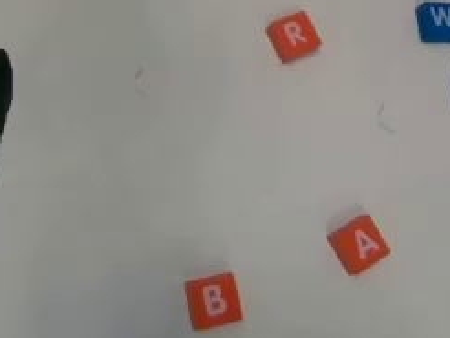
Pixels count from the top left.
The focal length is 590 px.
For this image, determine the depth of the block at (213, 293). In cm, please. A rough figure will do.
36 cm
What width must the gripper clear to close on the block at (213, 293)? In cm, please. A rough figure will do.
3 cm
